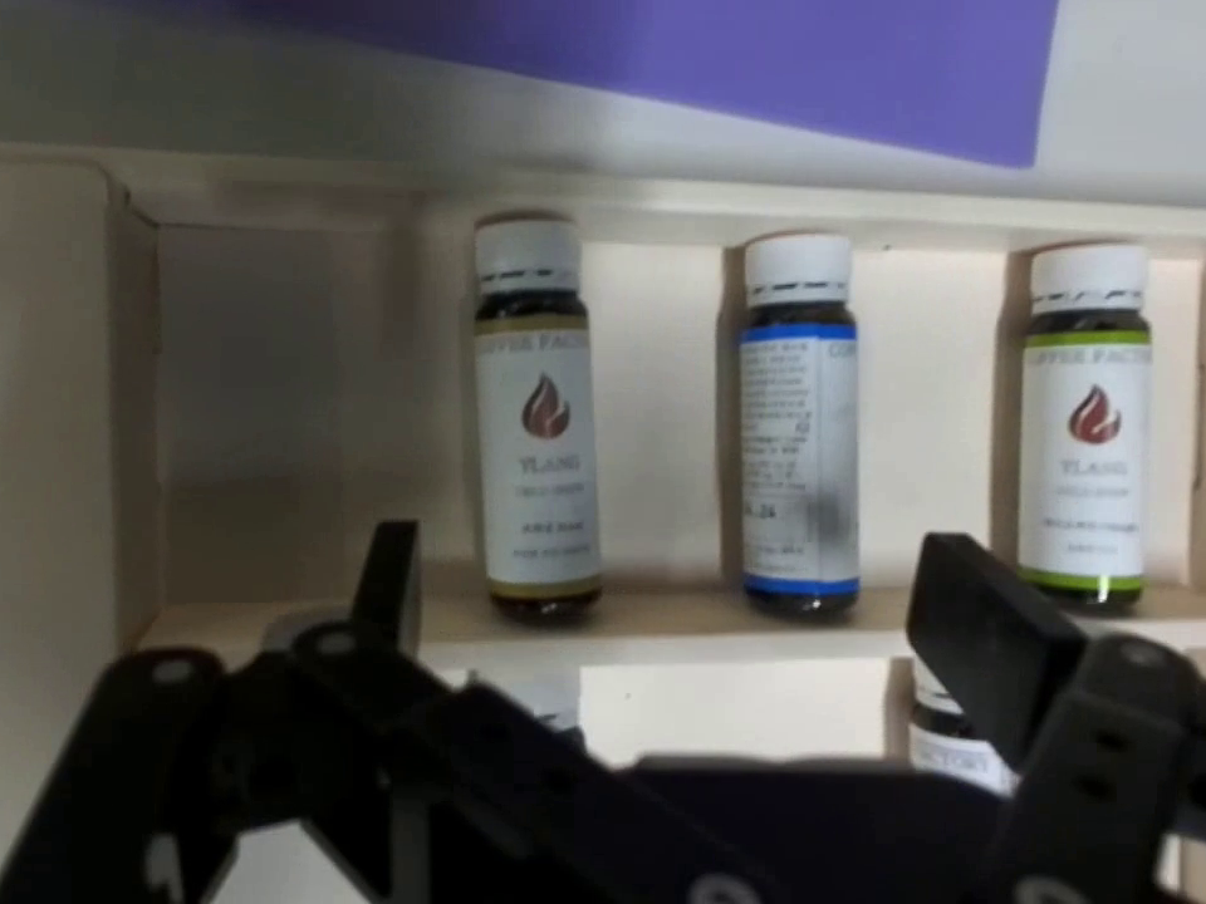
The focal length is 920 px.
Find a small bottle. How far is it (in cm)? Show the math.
Position in the image: (1088, 347)
Edges: (1079, 609), (1091, 245)
Span in pixels = √((1091 - 1079)² + (609 - 245)²) = 364 px
Real span ≈ 7.9 cm
Distance = focal length · real span / span in pixels = 920 · 7.9 / 364 = 20.0 cm
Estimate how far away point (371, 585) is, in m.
0.133
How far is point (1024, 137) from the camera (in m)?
0.217
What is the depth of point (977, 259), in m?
0.213
